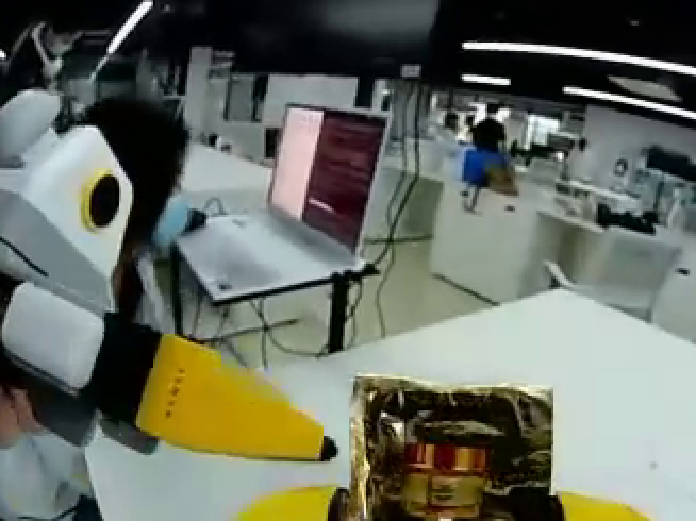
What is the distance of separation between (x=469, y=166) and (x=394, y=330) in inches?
54.39

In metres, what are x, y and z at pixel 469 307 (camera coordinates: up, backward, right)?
(-0.308, -2.851, 0.791)

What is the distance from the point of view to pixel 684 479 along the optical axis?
0.425 m

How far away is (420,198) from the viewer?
159.12 inches

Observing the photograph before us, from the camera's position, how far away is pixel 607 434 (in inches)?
21.08

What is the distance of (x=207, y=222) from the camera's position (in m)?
0.891

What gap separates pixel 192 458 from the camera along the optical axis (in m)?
0.462

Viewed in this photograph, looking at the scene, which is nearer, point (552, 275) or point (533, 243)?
point (552, 275)

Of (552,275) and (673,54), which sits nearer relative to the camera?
(552,275)

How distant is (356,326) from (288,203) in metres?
1.651

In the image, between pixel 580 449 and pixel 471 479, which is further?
pixel 580 449

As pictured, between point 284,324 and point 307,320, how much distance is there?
0.136 meters

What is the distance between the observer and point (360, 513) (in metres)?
0.111

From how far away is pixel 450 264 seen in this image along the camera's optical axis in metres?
3.184

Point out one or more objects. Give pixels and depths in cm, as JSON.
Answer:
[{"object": "gold foil packet", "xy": [450, 479], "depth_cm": 11.1}]

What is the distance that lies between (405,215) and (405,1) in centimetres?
362.4

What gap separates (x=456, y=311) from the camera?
2753 mm

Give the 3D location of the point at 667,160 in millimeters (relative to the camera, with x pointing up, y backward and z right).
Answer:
(1286, -4276, 3720)
